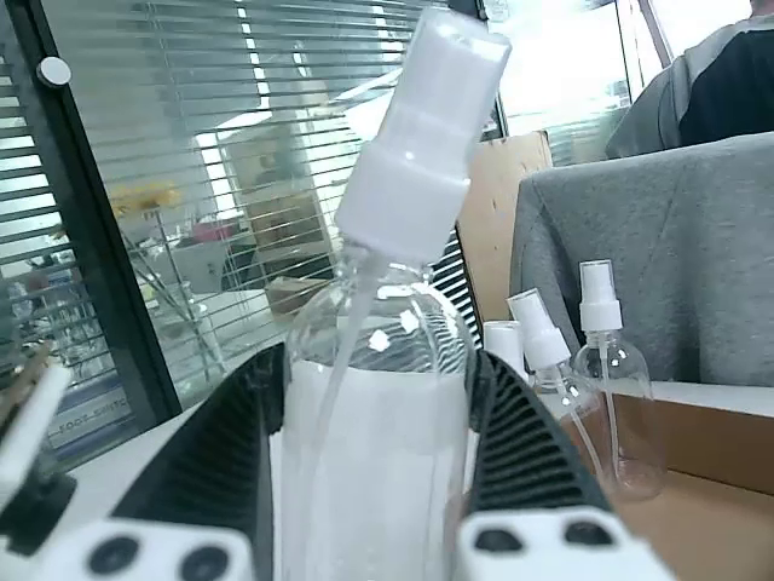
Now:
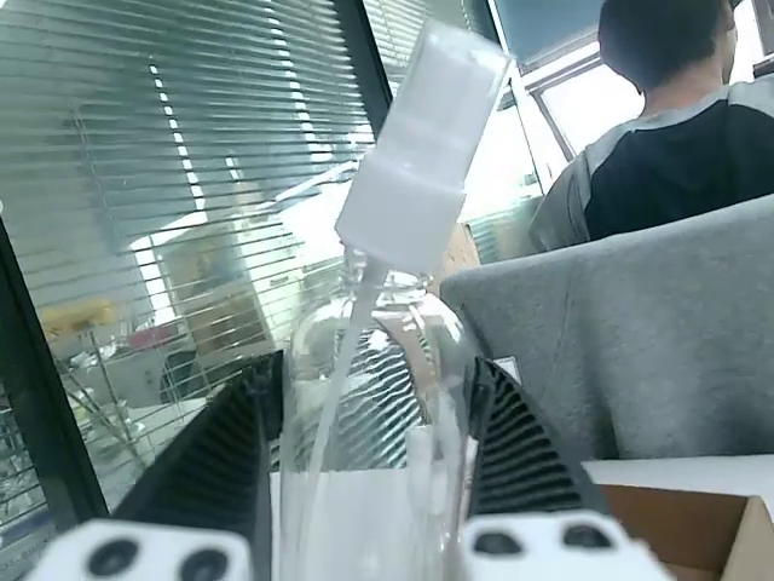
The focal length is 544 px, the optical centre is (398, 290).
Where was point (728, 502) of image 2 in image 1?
out of view
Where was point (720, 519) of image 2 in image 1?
out of view
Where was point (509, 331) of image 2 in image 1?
[594, 240]
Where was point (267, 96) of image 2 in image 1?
out of view
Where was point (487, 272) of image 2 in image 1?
[578, 173]
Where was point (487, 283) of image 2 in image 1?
[576, 186]
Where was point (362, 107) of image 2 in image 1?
[440, 0]
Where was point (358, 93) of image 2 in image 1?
out of view
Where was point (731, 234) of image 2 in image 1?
out of view
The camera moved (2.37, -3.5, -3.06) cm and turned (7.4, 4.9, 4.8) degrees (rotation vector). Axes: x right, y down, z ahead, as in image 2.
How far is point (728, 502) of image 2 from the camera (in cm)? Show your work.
In image 1: out of view, so can't triangulate
Estimated depth ≈ 32.4 cm
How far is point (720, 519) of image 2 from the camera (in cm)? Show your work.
In image 1: out of view, so can't triangulate
Estimated depth ≈ 32.9 cm
